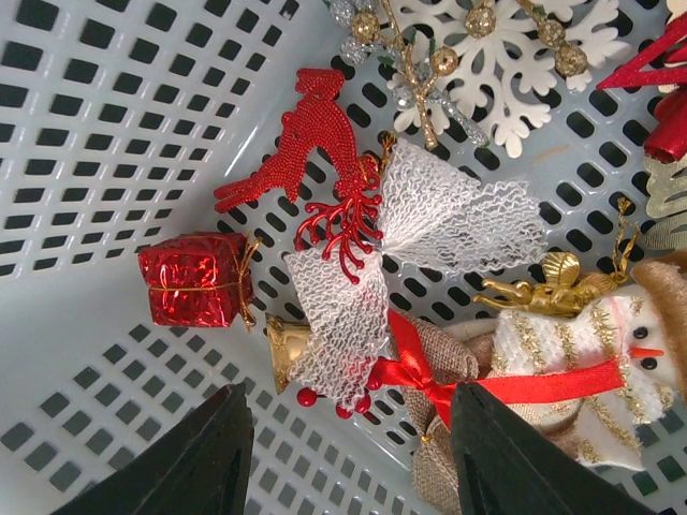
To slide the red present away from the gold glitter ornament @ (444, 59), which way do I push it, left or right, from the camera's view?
left
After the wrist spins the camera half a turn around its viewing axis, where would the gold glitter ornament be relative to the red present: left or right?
left
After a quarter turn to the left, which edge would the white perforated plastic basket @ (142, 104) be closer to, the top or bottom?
bottom
